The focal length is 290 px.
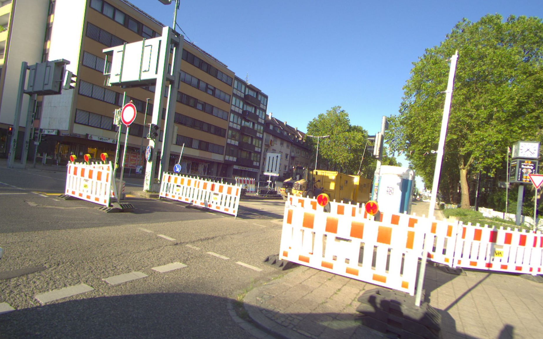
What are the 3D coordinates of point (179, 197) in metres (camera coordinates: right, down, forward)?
(-3.62, 1.09, 11.39)

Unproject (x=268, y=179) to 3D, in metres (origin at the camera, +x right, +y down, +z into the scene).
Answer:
(-0.61, 1.94, 58.74)

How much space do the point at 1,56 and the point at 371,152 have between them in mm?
74169

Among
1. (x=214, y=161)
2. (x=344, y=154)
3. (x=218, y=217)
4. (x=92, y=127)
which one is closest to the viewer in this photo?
(x=218, y=217)

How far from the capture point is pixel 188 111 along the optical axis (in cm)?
4134

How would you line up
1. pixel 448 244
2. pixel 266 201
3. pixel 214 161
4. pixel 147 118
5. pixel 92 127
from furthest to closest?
pixel 214 161 → pixel 147 118 → pixel 92 127 → pixel 266 201 → pixel 448 244

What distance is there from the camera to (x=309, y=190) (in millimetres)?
19517

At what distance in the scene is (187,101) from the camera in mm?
42815

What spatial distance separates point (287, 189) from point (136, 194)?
31.8 feet

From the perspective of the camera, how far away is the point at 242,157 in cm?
5438

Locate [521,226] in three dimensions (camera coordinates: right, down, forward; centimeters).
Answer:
(1420, 310, 1623)

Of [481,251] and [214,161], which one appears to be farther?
[214,161]

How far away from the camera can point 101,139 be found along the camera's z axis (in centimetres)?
3100

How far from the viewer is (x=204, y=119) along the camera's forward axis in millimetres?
44301

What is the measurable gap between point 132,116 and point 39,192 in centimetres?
444

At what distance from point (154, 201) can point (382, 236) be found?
9.11m

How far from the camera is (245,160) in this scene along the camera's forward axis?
175 feet

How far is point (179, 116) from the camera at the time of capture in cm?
4018

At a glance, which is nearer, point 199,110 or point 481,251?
point 481,251

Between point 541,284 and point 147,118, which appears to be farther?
point 147,118

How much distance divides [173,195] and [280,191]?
907 cm

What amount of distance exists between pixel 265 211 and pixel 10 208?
8.39 metres

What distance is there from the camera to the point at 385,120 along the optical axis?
7.76 meters
